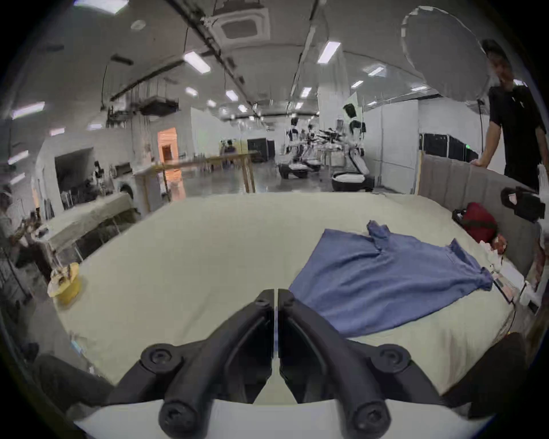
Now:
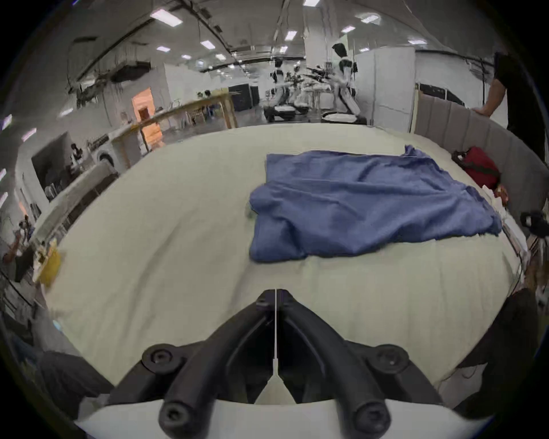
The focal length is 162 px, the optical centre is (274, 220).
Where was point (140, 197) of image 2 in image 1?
[167, 256]
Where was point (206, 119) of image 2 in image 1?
[223, 167]
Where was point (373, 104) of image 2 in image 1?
[380, 161]
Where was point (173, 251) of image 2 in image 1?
[204, 319]
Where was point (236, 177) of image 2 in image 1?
[254, 258]
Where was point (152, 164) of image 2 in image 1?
[172, 216]
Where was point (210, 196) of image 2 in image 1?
[233, 274]
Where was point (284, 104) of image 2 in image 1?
[297, 161]
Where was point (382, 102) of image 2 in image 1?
[388, 159]
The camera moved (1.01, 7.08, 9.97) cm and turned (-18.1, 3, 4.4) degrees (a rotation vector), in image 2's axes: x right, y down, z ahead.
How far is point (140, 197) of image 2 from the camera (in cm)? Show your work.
Same point in image 1: (167, 256)
Lens distortion: too large to triangulate
Estimated depth ≈ 37.7 cm
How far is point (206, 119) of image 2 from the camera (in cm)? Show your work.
Same point in image 1: (223, 167)
Lens distortion: too large to triangulate
Estimated depth ≈ 522.6 cm
